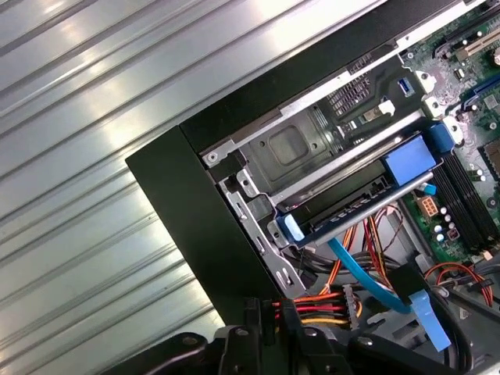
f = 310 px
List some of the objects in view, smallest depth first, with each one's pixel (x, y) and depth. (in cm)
green motherboard: [455, 80]; 32.9 cm
black RAM module: [478, 230]; 33.1 cm

